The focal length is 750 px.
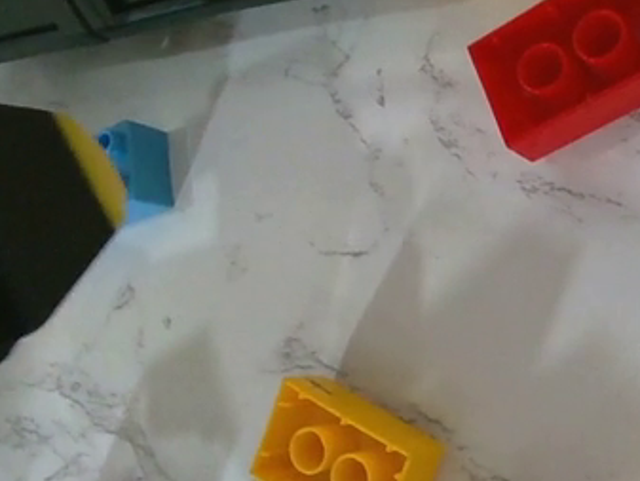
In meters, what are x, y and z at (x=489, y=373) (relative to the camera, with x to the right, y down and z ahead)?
(0.048, 0.038, 0.208)

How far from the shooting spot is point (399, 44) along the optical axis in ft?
0.79

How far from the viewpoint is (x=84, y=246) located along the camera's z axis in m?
0.20

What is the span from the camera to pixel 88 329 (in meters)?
0.31

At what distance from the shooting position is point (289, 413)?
222mm

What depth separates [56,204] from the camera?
0.20 metres

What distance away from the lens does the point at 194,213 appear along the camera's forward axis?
0.932 ft

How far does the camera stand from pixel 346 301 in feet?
0.79

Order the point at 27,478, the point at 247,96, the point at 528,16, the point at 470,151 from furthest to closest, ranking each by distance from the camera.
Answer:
1. the point at 27,478
2. the point at 247,96
3. the point at 470,151
4. the point at 528,16

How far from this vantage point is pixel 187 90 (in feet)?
0.97

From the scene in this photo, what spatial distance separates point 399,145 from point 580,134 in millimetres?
61

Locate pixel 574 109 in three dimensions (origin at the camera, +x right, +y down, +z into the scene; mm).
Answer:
(62, -32, 178)

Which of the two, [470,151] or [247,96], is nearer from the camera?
[470,151]

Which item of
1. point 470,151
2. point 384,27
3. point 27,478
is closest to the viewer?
point 470,151

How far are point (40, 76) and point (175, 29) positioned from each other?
0.09 meters

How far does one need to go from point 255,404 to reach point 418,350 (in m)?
0.07

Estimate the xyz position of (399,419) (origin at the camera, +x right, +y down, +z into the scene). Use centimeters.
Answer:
(2.3, 5.2, 21.7)

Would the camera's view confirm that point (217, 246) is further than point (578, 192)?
Yes

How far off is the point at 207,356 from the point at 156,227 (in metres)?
0.06

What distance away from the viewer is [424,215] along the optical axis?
8.91 inches

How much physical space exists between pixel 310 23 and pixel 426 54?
0.05 meters

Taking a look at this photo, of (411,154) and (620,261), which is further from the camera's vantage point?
(411,154)

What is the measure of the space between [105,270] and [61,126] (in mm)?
114
